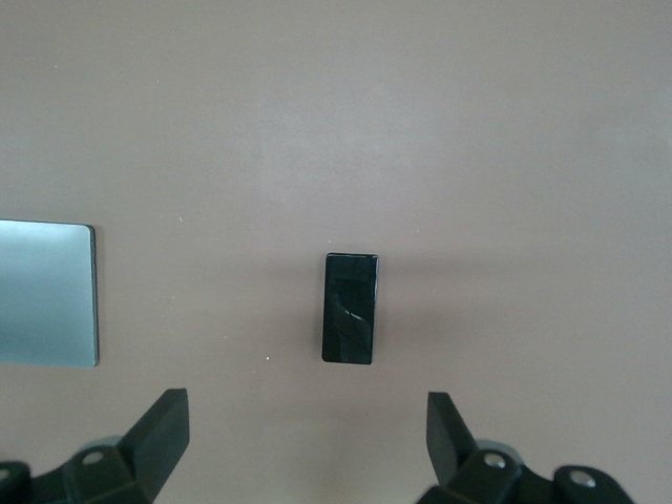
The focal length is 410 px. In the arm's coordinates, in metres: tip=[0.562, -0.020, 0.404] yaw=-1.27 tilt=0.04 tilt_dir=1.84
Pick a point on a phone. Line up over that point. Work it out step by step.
Phone: pixel (351, 277)
Where the gripper would land: (339, 263)
Error right in the picture ≈ 0.015 m
Error up in the picture ≈ -0.020 m
Picture right, in the arm's axes = (cos(yaw), sin(yaw)) = (cos(-1.27), sin(-1.27)) = (0.296, -0.955)
Picture up, in the arm's axes = (-sin(yaw), cos(yaw)) = (0.955, 0.296)
Move = error right × picture right + error up × picture up = 0.015 × (0.296, -0.955) + (-0.020) × (0.955, 0.296) = (-0.015, -0.020) m
Goal = tip + move = (0.562, -0.020) + (-0.015, -0.020) = (0.547, -0.040) m
Length of the move = √((-0.015)² + (-0.020)²) = 0.025 m
Already lined up (within 0.02 m)? 0.025 ≥ 0.02, so no
